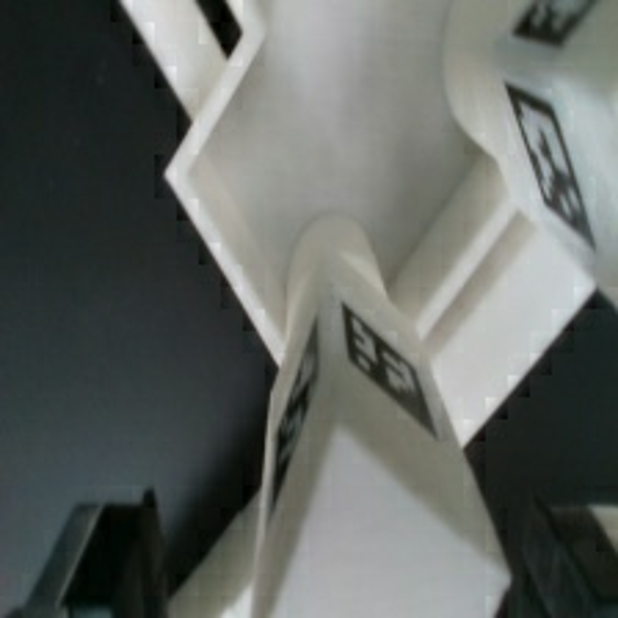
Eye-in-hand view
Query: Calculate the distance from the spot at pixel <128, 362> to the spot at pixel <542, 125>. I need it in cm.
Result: 13.9
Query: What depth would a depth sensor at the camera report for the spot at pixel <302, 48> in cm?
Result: 14.2
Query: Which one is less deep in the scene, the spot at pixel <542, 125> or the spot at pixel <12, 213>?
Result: spot at pixel <542, 125>
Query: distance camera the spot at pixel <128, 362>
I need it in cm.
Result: 16.0
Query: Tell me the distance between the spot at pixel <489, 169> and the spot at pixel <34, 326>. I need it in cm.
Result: 16.1
